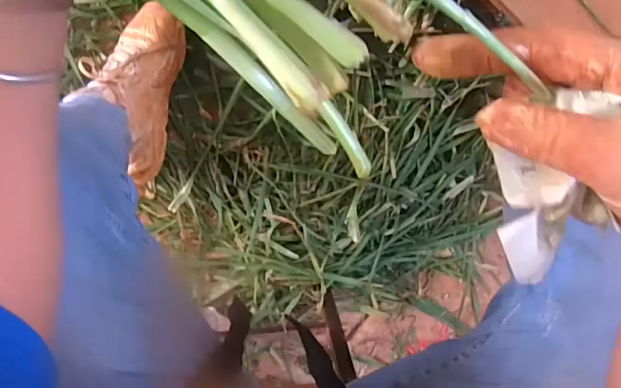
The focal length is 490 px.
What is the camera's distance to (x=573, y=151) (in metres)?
0.147

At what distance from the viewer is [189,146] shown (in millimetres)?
713

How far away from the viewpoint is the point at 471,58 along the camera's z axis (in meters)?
0.179

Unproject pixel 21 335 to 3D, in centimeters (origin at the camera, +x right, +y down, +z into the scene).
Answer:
(-13.8, 6.7, 20.1)

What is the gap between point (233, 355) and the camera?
397mm

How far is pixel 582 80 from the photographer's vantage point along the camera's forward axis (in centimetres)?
15.9

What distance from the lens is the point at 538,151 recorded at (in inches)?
6.08

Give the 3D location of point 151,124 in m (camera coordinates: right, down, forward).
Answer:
(-0.214, -0.097, 0.637)

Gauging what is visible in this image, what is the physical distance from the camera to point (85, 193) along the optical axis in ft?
0.929

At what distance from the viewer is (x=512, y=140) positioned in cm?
15.7

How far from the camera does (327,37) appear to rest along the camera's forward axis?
15.0cm

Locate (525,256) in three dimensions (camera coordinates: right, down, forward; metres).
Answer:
(0.087, 0.024, 0.184)
